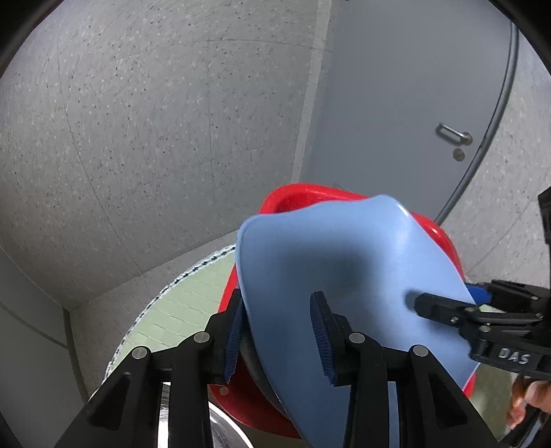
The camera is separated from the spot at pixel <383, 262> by 18 centimeters.
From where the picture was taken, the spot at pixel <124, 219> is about 69 centimeters away.
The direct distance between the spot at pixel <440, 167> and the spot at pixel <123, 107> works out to 123 centimeters.
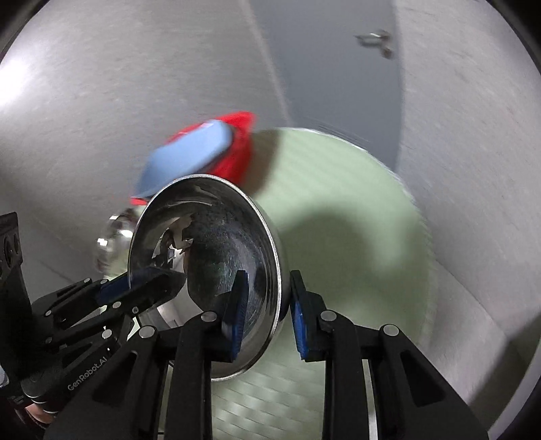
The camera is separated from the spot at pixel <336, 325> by 7 centimeters.
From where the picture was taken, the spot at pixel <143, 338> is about 6 centimeters away.
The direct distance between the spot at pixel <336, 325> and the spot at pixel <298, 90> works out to 140 centimeters.
